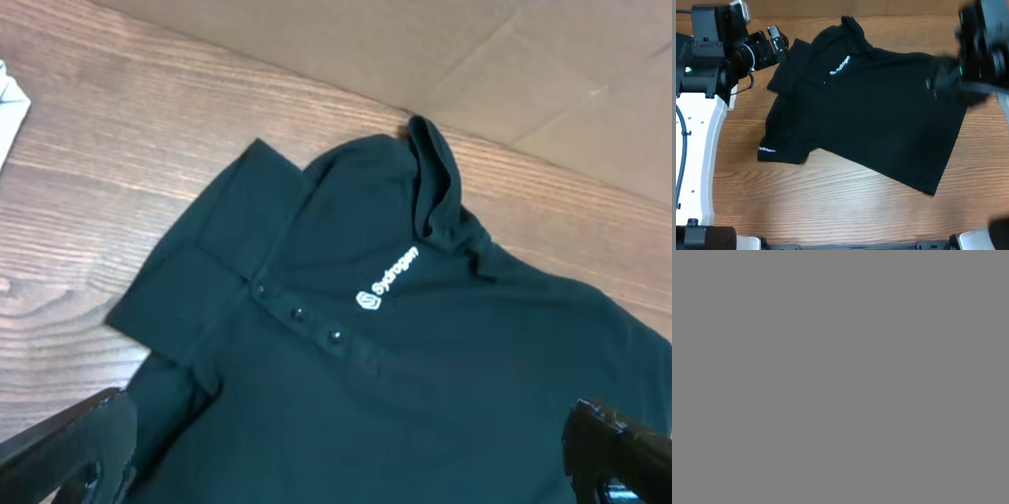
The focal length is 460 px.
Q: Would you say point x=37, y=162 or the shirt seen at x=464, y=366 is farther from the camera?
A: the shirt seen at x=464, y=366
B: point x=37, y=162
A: A
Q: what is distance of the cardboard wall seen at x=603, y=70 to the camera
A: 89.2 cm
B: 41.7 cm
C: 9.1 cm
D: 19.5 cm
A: B
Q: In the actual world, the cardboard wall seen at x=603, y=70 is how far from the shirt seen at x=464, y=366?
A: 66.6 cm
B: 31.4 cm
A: B
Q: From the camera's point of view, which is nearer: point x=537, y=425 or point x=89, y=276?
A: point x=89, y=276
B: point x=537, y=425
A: A
